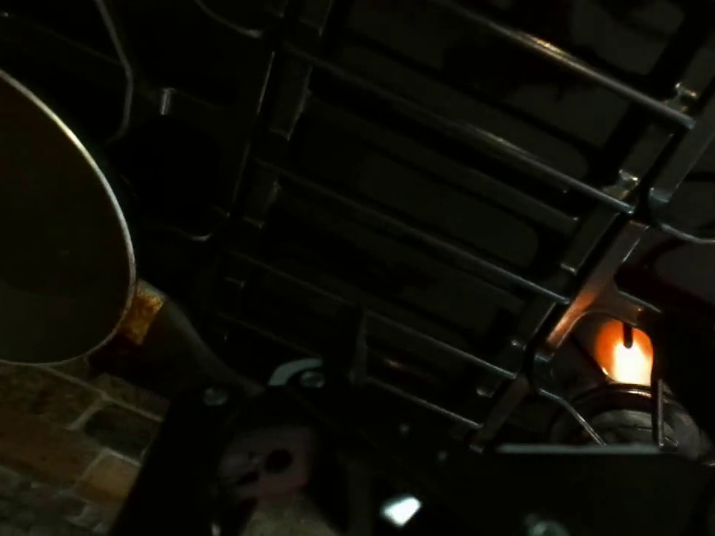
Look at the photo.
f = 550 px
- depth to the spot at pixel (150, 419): 20.7 inches.
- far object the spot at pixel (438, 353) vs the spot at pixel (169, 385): The spot at pixel (169, 385).
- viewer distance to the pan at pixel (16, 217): 14.6 inches.
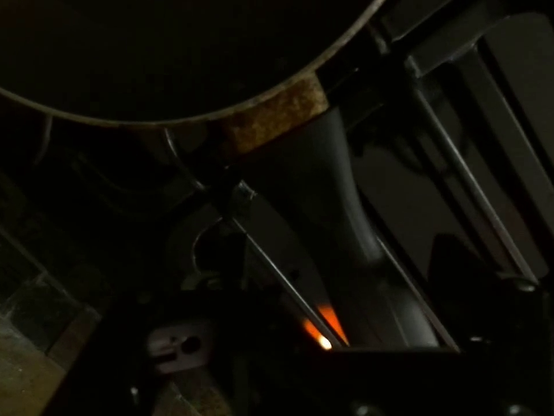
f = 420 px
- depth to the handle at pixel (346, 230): 6.0 inches.
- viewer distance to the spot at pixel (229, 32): 6.1 inches.
